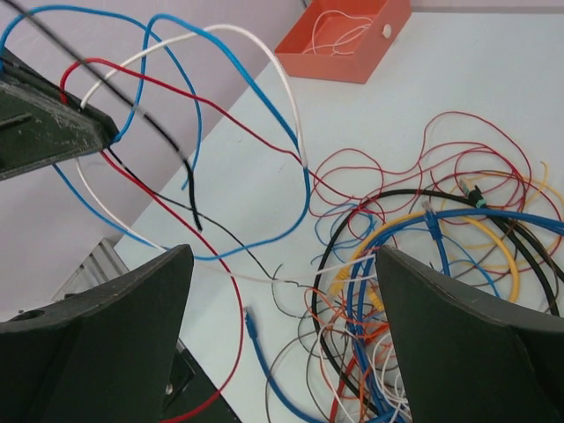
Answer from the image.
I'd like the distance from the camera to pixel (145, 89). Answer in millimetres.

672

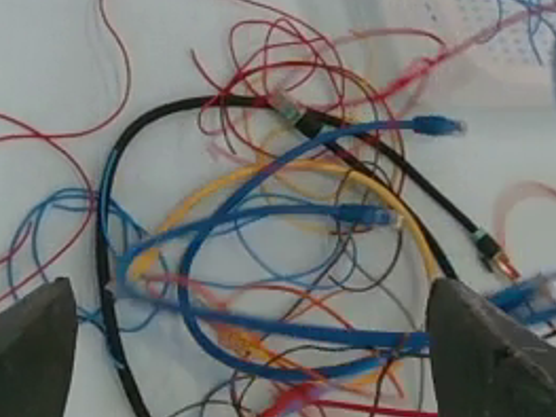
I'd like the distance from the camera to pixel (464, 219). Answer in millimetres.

576

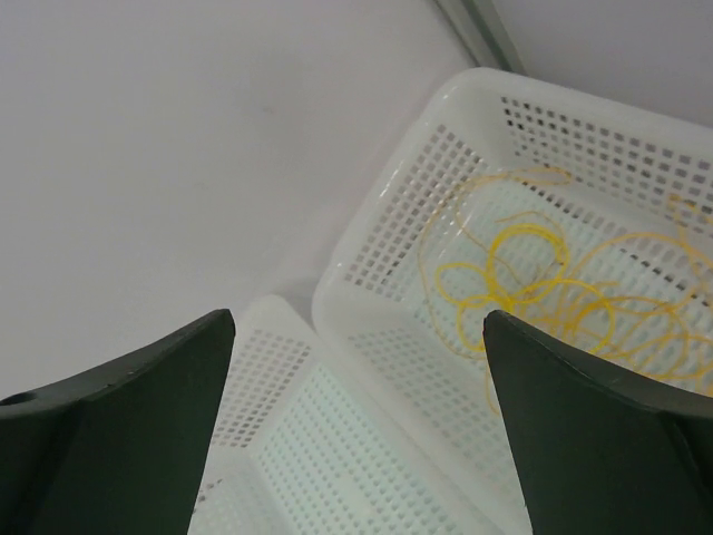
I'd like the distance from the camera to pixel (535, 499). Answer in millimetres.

108

